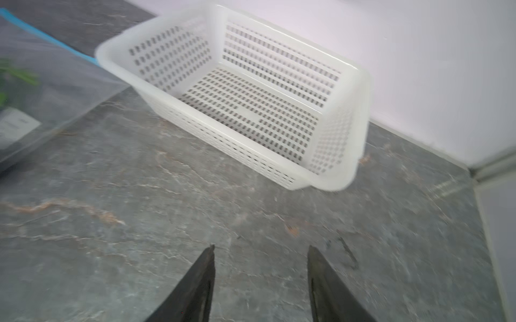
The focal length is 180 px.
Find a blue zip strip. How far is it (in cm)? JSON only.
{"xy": [56, 43], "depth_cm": 37.2}
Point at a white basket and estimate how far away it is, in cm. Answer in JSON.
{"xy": [267, 96], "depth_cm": 38.8}
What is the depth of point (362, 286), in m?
0.23
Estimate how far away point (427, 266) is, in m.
0.26
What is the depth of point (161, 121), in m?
0.31
